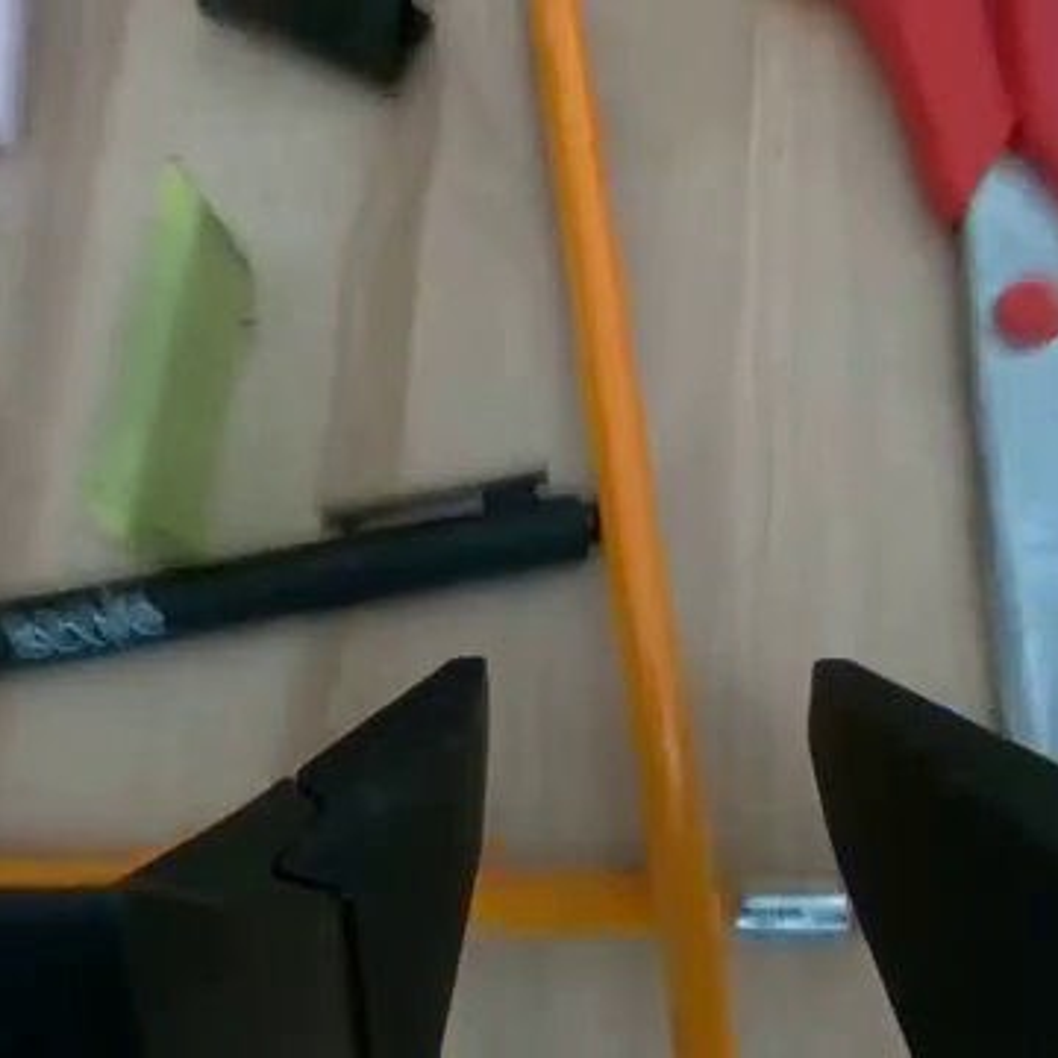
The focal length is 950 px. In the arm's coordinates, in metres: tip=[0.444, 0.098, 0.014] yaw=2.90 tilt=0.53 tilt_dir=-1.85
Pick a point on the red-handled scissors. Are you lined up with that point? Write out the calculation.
Red-handled scissors: pixel (1018, 265)
Where the gripper would land: (635, 695)
Offset right in the image ≈ 0.056 m
Offset up in the image ≈ 0.060 m
Image right, in the arm's axes = (cos(yaw), sin(yaw)) = (cos(2.90), sin(2.90)) = (-0.971, 0.239)
Image up, in the arm's axes = (-sin(yaw), cos(yaw)) = (-0.239, -0.971)
Move = offset right × image right + offset up × image up = 0.056 × (-0.971, 0.239) + 0.060 × (-0.239, -0.971) = (-0.069, -0.045) m
New position = tip + move = (0.444, 0.098) + (-0.069, -0.045) = (0.375, 0.053) m
Length of the move = √((-0.069)² + (-0.045)²) = 0.082 m
Lined up (within 0.02 m)? 0.082 ≥ 0.02, so no
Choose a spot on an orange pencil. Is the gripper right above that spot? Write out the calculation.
Orange pencil: pixel (606, 504)
Where the gripper would land: (635, 695)
Offset right in the image ≈ -0.003 m
Offset up in the image ≈ 0.025 m
Image right, in the arm's axes = (cos(yaw), sin(yaw)) = (cos(2.90), sin(2.90)) = (-0.971, 0.239)
Image up, in the arm's axes = (-sin(yaw), cos(yaw)) = (-0.239, -0.971)
Move = offset right × image right + offset up × image up = -0.003 × (-0.971, 0.239) + 0.025 × (-0.239, -0.971) = (-0.003, -0.025) m
New position = tip + move = (0.444, 0.098) + (-0.003, -0.025) = (0.441, 0.073) m
Length of the move = √((-0.003)² + (-0.025)²) = 0.025 m
Lined up (within 0.02 m)? 0.025 ≥ 0.02, so no
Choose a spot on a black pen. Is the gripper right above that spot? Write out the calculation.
Black pen: pixel (116, 624)
Where the gripper would land: (635, 695)
Offset right in the image ≈ -0.066 m
Offset up in the image ≈ 0.008 m
Image right, in the arm's axes = (cos(yaw), sin(yaw)) = (cos(2.90), sin(2.90)) = (-0.971, 0.239)
Image up, in the arm's axes = (-sin(yaw), cos(yaw)) = (-0.239, -0.971)
Move = offset right × image right + offset up × image up = -0.066 × (-0.971, 0.239) + 0.008 × (-0.239, -0.971) = (0.062, -0.024) m
New position = tip + move = (0.444, 0.098) + (0.062, -0.024) = (0.506, 0.074) m
Length of the move = √(0.062² + (-0.024)²) = 0.066 m
Lined up (within 0.02 m)? 0.066 ≥ 0.02, so no
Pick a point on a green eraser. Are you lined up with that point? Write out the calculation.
Green eraser: pixel (171, 351)
Where the gripper would land: (635, 695)
Offset right in the image ≈ -0.057 m
Offset up in the image ≈ 0.040 m
Image right, in the arm's axes = (cos(yaw), sin(yaw)) = (cos(2.90), sin(2.90)) = (-0.971, 0.239)
Image up, in the arm's axes = (-sin(yaw), cos(yaw)) = (-0.239, -0.971)
Move = offset right × image right + offset up × image up = -0.057 × (-0.971, 0.239) + 0.040 × (-0.239, -0.971) = (0.046, -0.052) m
New position = tip + move = (0.444, 0.098) + (0.046, -0.052) = (0.490, 0.046) m
Length of the move = √(0.046² + (-0.052)²) = 0.069 m
Lined up (within 0.02 m)? 0.069 ≥ 0.02, so no
